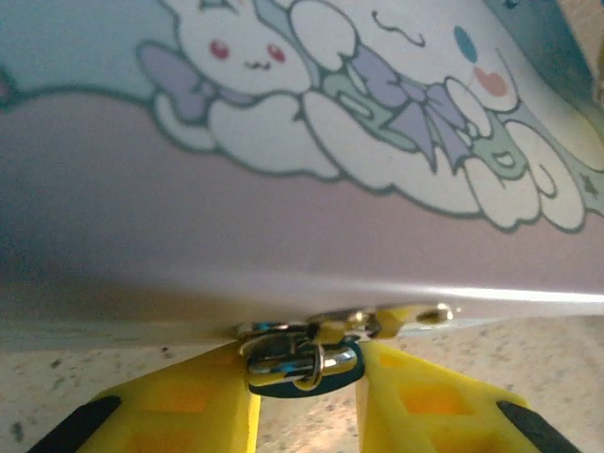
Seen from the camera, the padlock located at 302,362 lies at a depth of 2.9 inches.
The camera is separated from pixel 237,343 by 3.3 inches.
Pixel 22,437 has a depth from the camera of 3.3 inches.
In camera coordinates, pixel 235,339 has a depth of 3.2 inches.
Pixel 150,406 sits 2.4 inches from the camera.
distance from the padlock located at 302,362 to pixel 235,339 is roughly 0.6 inches
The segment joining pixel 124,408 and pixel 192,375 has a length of 0.6 inches.
